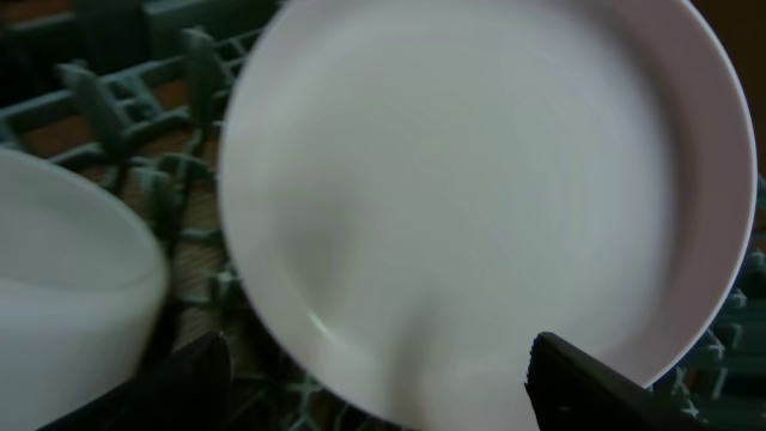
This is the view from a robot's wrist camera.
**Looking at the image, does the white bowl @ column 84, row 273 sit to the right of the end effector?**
no

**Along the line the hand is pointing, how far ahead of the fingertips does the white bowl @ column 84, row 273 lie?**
Close to 31 millimeters.

